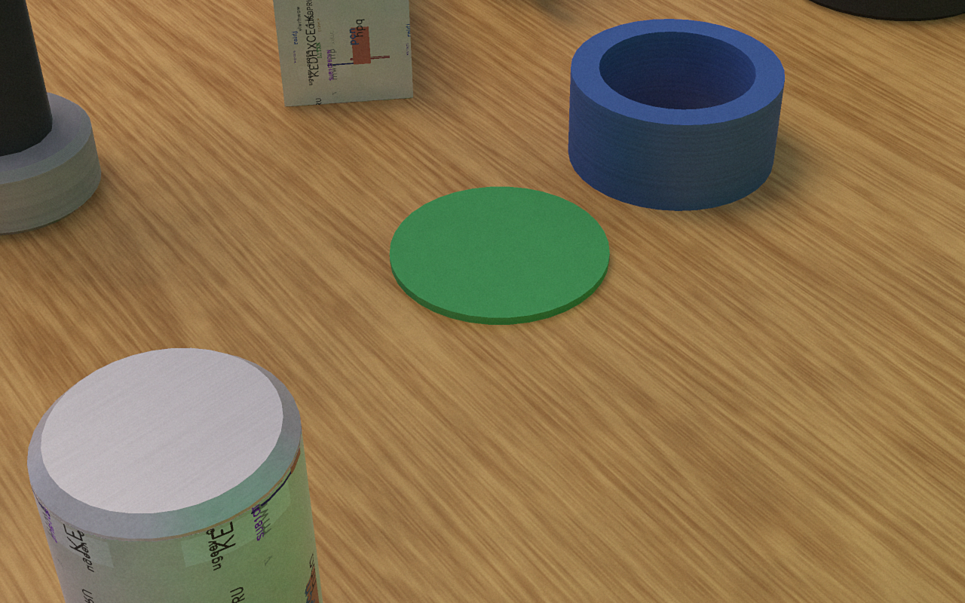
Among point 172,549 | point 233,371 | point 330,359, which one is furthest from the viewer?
point 330,359

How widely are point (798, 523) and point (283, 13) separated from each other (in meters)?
0.375

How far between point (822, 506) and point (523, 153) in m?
0.267

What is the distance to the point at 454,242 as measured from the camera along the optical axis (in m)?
0.665

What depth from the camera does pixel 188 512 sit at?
32.8 centimetres

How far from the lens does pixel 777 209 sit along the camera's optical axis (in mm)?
691

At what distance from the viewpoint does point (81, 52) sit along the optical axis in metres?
0.818

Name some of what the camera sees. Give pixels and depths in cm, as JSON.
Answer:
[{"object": "coaster", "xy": [499, 255], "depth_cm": 65.7}]

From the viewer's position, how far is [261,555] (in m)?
0.346

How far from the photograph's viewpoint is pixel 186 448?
34.3 cm

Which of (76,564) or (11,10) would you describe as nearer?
(76,564)

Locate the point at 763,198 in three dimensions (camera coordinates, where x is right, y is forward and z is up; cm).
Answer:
(13.6, 69.8, 5.0)

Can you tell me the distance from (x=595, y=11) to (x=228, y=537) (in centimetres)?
57.7

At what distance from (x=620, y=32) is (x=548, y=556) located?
31.3 centimetres

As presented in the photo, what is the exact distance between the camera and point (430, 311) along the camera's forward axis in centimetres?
63.2

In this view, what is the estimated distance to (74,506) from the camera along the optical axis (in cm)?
33.1

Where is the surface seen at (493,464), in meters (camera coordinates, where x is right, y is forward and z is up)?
(0.004, 0.558, -0.063)

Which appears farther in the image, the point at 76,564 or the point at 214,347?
the point at 214,347
